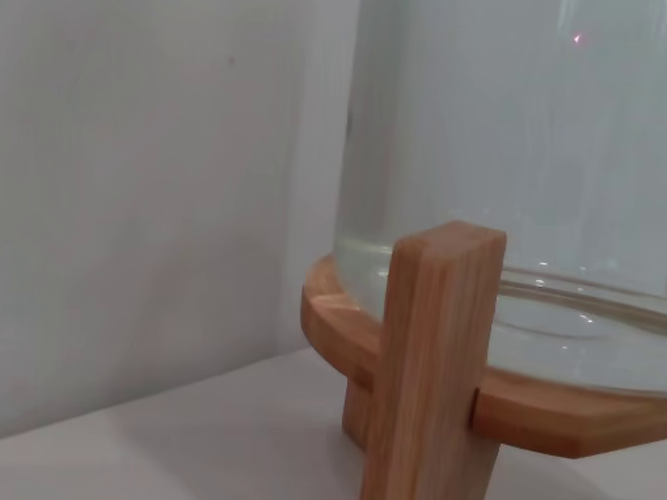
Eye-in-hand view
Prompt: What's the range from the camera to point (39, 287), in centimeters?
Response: Depth: 35.5 centimeters.

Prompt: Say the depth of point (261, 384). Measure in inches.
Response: About 16.6 inches.

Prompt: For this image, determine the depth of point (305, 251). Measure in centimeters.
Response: About 47.2 centimeters.

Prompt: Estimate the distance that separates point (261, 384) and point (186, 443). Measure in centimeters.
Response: They're about 7.2 centimeters apart.

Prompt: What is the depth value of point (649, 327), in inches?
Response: It's 8.7 inches away.

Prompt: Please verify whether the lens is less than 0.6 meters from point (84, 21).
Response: Yes

